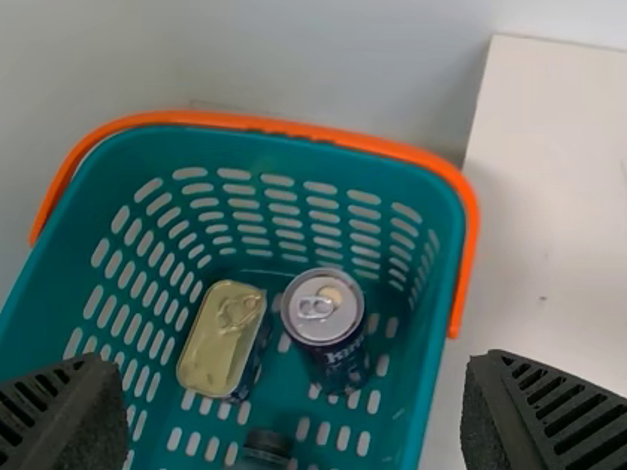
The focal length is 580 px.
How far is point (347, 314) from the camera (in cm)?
38.2
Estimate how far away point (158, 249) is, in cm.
48.1
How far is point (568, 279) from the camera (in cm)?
39.1
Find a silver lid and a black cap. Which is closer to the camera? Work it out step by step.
Silver lid: at (321, 309), depth ~ 38.5 cm
Black cap: at (264, 440), depth ~ 45.6 cm
Depths: 38.5 < 45.6
Closer: silver lid
